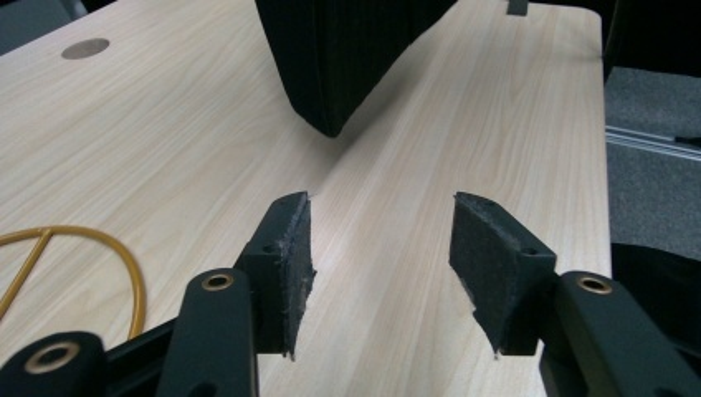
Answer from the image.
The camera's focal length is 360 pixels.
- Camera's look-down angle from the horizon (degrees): 49°
